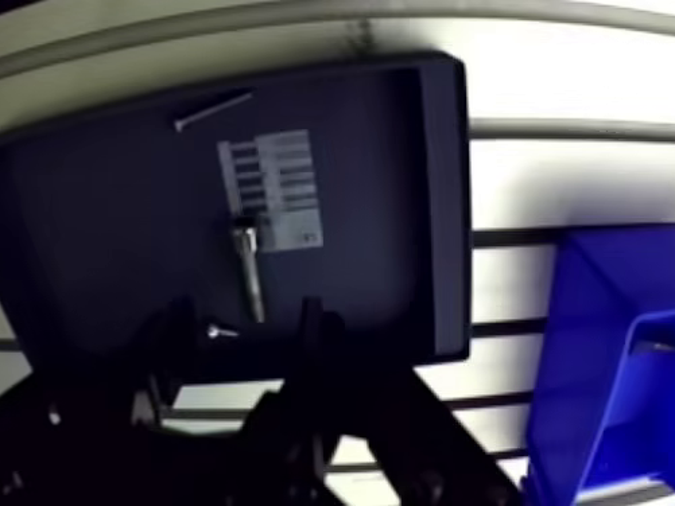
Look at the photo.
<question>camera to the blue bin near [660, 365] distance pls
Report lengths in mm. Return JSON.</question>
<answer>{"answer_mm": 253}</answer>
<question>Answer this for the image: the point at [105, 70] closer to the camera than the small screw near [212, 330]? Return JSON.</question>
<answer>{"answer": true}</answer>
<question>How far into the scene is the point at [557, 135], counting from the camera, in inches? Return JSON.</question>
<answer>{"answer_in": 7.9}</answer>
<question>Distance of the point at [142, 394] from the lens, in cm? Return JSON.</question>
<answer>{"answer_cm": 11.6}</answer>
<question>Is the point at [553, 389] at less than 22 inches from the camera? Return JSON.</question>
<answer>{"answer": true}</answer>
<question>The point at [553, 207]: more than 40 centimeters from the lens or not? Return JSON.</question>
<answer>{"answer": false}</answer>
